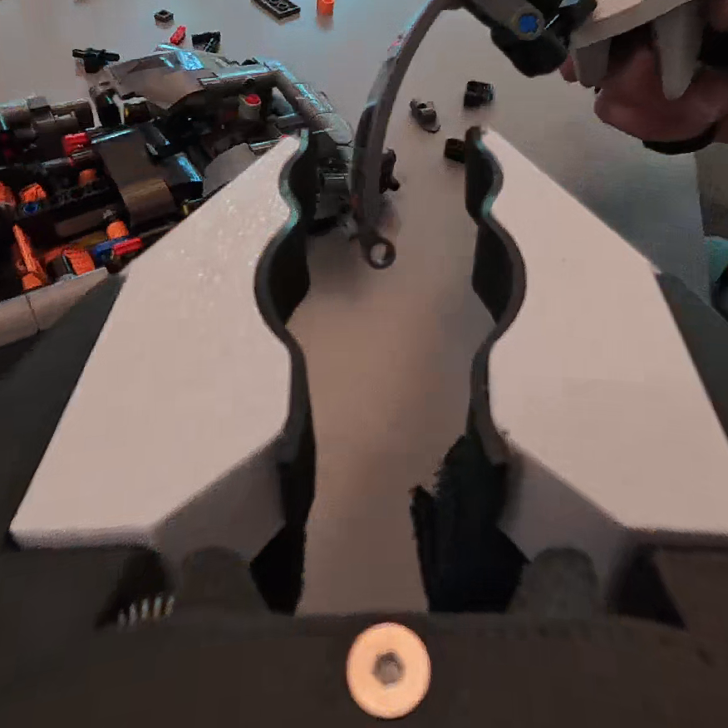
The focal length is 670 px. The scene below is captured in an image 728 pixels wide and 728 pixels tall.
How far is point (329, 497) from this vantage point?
23.0cm

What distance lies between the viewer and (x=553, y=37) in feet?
0.451

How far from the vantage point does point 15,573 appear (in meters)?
0.067

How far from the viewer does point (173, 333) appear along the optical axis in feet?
0.283

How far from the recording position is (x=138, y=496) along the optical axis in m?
0.071
